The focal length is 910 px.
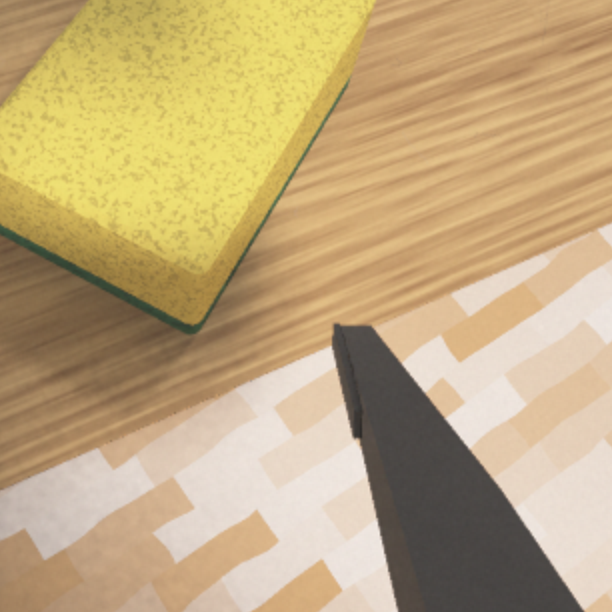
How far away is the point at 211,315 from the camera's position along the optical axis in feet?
0.787

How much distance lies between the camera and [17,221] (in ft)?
0.737

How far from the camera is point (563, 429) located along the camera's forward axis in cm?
24.4

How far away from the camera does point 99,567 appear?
21.1 centimetres

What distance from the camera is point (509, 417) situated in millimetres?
243

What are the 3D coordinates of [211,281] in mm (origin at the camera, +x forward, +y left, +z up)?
(214, 23, 6)

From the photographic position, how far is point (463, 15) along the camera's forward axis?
0.973 ft

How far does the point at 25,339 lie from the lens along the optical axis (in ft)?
0.751

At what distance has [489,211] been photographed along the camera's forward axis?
0.877ft

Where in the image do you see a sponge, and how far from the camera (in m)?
(173,115), 0.216 m
